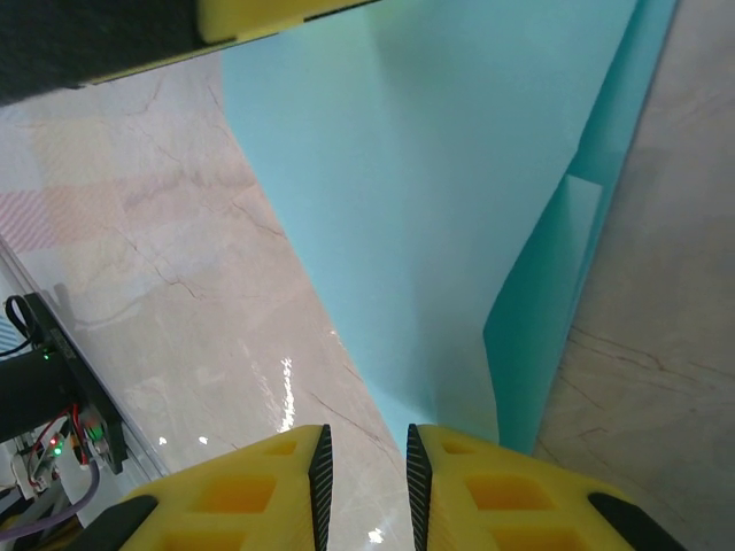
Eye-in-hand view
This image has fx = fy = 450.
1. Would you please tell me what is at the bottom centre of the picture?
Yellow and black gripper fingers
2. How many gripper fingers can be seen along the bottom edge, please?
There are two gripper fingers.
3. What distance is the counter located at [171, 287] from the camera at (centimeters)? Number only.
18.4
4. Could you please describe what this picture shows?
A folded light blue sheet lies on a pale, veined marble-like surface, with yellow and black gripper fingers in the foreground and some wired electronics at the left.
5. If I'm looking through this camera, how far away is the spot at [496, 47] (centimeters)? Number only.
6.7
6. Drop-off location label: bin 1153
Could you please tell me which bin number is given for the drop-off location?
Bin 1153
